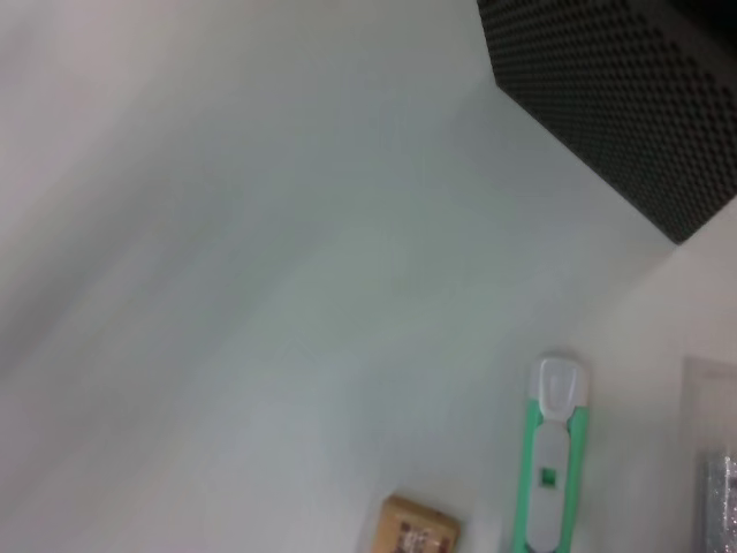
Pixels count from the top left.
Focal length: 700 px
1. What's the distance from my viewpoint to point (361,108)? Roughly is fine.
Relative to the camera, point (361,108) sits at a depth of 0.21 m.
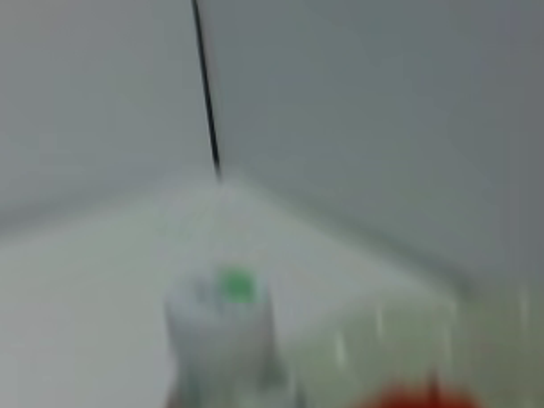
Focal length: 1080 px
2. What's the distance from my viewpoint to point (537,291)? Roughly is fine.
Relative to the camera, point (537,291) sits at a depth of 0.61 m.
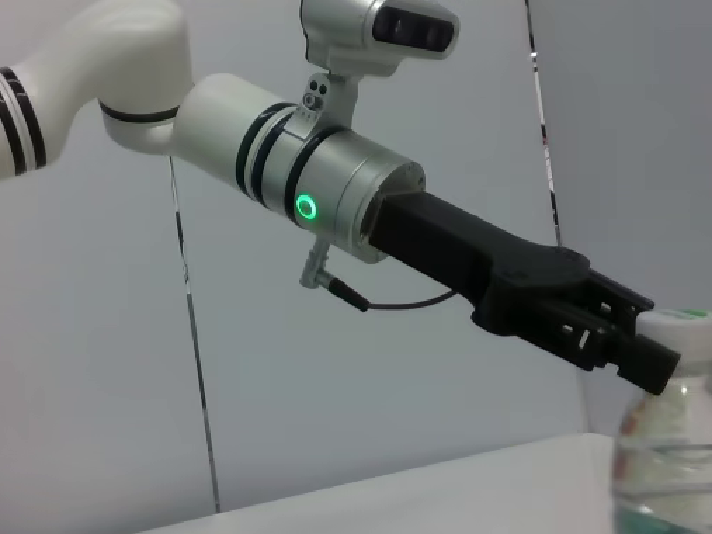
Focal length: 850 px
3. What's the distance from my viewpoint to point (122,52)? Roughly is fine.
Relative to the camera, point (122,52) sits at a depth of 0.46 m.
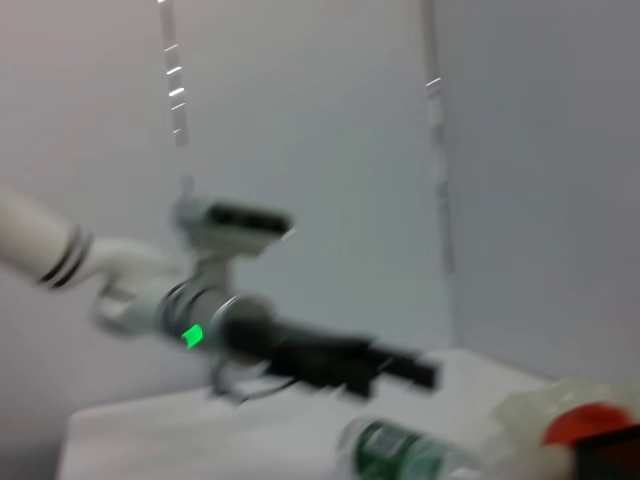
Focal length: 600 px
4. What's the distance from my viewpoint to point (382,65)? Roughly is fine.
Relative to the camera, point (382,65) sits at a depth of 0.95 m.
